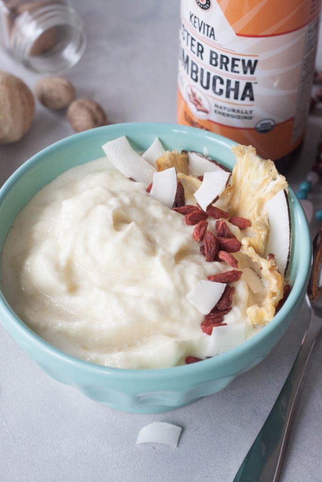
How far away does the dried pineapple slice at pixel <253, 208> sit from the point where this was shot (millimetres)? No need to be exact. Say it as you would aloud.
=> three hundred eighty-two millimetres
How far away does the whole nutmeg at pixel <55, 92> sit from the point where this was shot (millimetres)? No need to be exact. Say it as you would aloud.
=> five hundred five millimetres
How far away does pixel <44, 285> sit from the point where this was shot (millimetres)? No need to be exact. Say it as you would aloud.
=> three hundred fifty-seven millimetres
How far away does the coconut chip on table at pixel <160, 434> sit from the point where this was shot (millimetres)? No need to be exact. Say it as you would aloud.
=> three hundred sixty-nine millimetres
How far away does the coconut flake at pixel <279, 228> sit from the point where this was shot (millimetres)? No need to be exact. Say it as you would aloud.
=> three hundred seventy-three millimetres
